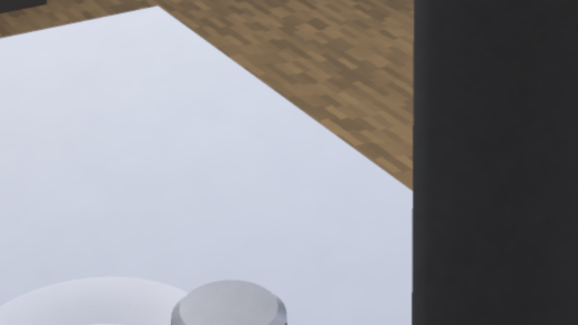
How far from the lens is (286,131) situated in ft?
3.265

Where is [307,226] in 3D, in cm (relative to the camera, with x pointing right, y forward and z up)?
(1.4, 86.1, -4.7)

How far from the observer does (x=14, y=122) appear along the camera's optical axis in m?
1.014

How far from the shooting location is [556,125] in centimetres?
32.3

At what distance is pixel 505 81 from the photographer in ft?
1.040

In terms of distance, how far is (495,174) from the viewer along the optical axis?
1.090 feet

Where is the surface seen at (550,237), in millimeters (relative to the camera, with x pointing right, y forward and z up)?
(75, 341, -22)

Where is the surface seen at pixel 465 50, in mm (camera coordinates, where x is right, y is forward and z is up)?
(47, 318, 30)

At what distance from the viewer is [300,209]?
88.3 cm

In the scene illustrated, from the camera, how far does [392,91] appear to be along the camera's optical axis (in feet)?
9.740

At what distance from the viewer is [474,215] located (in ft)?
1.121

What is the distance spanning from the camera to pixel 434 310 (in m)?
0.370
